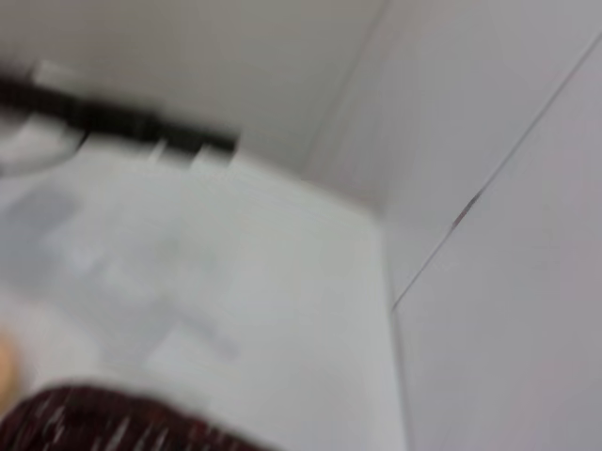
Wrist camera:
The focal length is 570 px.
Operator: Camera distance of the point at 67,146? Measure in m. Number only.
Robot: 0.642
